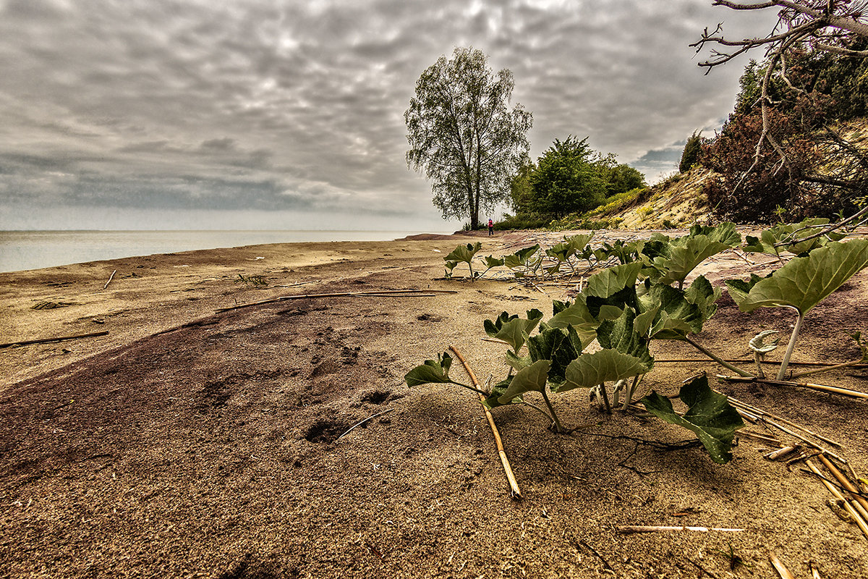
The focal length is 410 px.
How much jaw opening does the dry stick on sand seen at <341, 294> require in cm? 2.1
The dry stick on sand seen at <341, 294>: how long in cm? 145.0
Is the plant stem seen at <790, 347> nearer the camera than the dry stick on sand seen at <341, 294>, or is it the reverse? plant stem
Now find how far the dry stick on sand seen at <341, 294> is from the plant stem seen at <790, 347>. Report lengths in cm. 198.4
